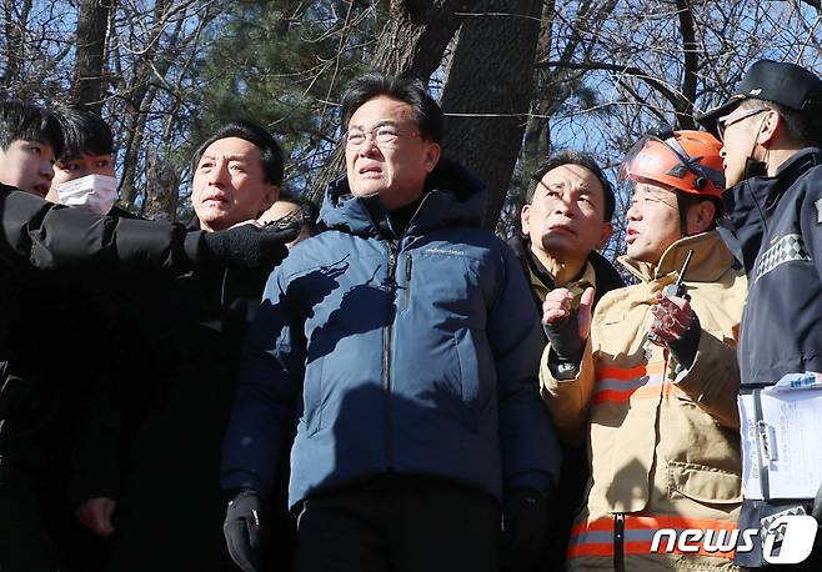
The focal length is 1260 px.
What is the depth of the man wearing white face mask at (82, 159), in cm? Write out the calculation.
Edges: (85, 108), (82, 205)
Physical size: about 33.9 cm
Size in the image = sqrt((85 - 82)^2 + (205 - 108)^2) = 97 px
Depth = focal length * physical size / size in the image = 1260 * 33.9 / 97 = 440.4 cm
